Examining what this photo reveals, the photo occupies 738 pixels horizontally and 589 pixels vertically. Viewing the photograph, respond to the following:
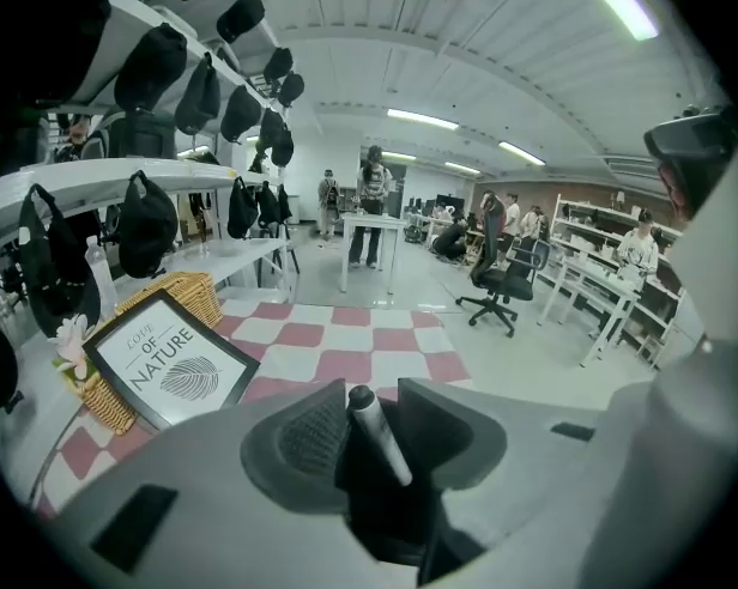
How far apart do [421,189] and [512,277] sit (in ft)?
13.832

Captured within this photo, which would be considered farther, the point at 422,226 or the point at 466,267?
the point at 422,226

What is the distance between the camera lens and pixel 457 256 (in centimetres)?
333.1

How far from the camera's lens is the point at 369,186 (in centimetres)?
204.6

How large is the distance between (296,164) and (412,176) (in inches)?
120.08

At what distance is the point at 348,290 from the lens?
6.107ft

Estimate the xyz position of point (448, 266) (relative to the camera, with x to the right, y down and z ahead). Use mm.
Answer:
(1407, -497, 3024)

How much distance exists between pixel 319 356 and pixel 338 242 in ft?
11.679

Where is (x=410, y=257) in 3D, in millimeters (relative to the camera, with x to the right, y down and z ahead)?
(746, -661, 3179)

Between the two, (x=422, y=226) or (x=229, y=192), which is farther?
(x=422, y=226)

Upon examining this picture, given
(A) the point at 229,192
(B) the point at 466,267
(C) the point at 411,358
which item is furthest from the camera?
(B) the point at 466,267

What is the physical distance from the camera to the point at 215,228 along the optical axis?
1.146 metres

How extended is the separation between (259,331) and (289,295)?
1.221 meters

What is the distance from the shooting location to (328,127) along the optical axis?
3.159 metres

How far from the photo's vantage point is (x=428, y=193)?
4631 mm

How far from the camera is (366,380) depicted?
0.252 metres

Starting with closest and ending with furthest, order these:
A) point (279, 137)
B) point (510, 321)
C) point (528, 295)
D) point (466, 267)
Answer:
point (279, 137)
point (528, 295)
point (510, 321)
point (466, 267)

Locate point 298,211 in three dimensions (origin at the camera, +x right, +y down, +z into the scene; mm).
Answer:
(-1721, -2052, 4042)

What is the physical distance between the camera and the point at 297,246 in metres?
3.154

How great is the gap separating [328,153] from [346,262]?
359.2 cm

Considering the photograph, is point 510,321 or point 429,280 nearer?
point 510,321

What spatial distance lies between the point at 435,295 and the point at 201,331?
2.042m

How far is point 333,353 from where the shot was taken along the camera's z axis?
289 mm
